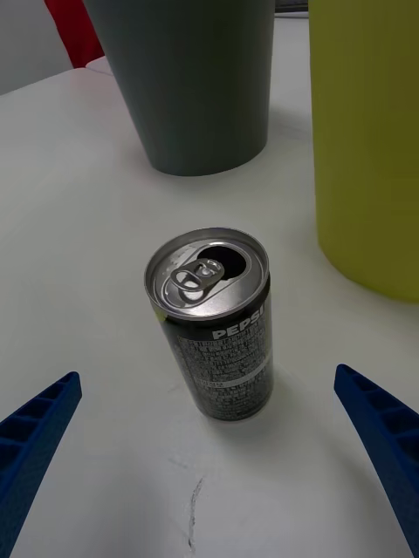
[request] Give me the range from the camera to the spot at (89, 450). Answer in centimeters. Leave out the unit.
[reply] 19.6
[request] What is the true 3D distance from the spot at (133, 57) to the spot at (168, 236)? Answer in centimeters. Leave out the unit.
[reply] 16.5
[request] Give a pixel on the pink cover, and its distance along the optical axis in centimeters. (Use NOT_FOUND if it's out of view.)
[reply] NOT_FOUND
